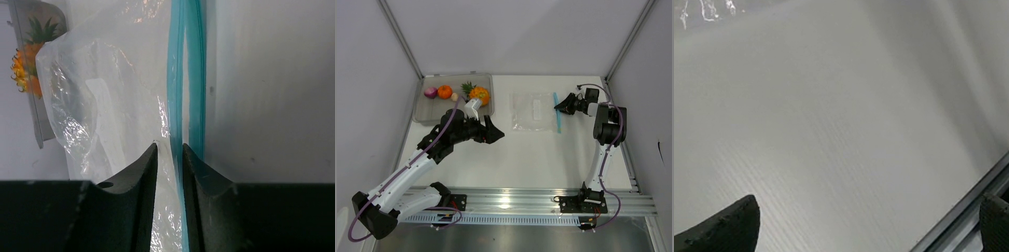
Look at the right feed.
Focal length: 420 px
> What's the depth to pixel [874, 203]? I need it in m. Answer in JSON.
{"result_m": 0.439}
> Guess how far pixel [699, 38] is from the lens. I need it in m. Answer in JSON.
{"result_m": 0.380}
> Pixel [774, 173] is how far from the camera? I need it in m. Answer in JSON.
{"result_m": 0.388}
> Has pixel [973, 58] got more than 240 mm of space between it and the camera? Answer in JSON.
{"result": true}
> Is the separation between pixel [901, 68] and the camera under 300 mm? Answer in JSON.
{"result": false}
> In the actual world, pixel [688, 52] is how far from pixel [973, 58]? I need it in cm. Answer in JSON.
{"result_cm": 37.7}
